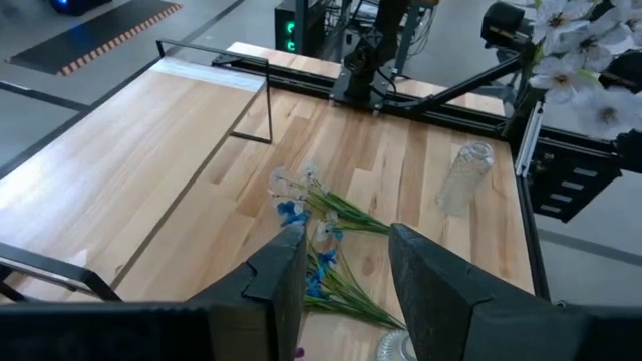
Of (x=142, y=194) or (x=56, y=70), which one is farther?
(x=56, y=70)

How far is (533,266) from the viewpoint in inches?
20.21

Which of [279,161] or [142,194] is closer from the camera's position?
[142,194]

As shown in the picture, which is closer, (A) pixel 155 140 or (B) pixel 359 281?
(A) pixel 155 140

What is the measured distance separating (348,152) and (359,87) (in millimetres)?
179

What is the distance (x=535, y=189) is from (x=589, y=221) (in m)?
1.304

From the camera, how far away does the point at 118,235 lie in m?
0.329

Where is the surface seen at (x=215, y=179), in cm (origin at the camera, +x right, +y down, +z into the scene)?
(-19.5, -0.5, 58.6)

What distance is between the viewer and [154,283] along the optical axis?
448mm

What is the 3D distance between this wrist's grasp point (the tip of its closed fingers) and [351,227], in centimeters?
43.1

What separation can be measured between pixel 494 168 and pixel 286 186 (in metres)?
0.428

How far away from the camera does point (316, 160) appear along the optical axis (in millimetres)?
639

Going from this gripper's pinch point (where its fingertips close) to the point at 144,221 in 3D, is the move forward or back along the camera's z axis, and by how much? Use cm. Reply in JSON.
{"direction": "forward", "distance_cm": 23.4}

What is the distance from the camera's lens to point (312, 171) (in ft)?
1.992

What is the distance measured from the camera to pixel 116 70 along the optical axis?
2.332m

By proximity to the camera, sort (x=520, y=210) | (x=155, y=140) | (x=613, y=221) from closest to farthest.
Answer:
(x=155, y=140) → (x=520, y=210) → (x=613, y=221)

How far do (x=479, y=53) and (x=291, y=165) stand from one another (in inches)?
115.27

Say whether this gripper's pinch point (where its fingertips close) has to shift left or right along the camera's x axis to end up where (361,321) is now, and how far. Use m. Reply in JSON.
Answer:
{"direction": "right", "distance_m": 0.042}

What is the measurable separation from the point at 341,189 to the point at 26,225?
0.430 m

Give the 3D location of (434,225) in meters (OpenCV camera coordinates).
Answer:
(0.191, 0.072, 0.554)

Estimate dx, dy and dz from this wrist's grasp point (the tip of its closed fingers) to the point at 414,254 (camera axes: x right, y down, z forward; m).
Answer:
(0.013, -0.001, -0.027)

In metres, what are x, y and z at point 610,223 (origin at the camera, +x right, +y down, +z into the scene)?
(1.528, 0.214, 1.706)

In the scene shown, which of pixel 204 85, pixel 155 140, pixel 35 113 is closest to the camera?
pixel 155 140

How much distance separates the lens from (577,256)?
154.4 centimetres

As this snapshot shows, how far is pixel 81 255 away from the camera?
12.25 inches

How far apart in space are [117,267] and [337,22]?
104.44 inches

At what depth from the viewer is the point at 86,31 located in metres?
2.673
